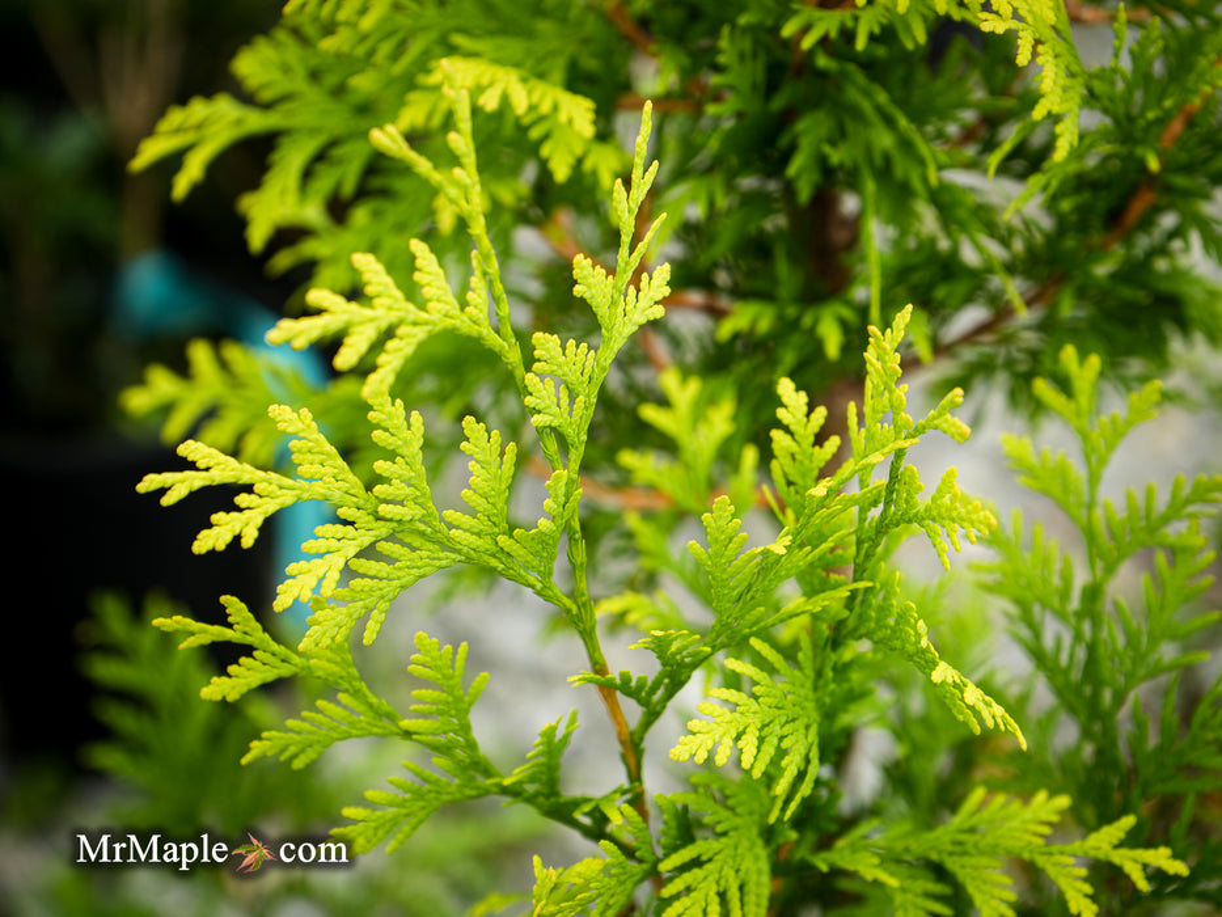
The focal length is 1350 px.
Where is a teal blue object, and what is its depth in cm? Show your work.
Position in the image: (223, 315)
Edge pixels: (155, 249), (304, 626)
Apparent size = √((304 − 155)² + (626 − 249)²) = 405 px
Actual size ≈ 15.0 cm
Distance from the camera = focal length × actual size ÷ apparent size = 1350 × 15.0 ÷ 405 = 50.0 cm
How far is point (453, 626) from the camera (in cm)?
50.4
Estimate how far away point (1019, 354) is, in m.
0.244
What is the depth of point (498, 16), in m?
0.214
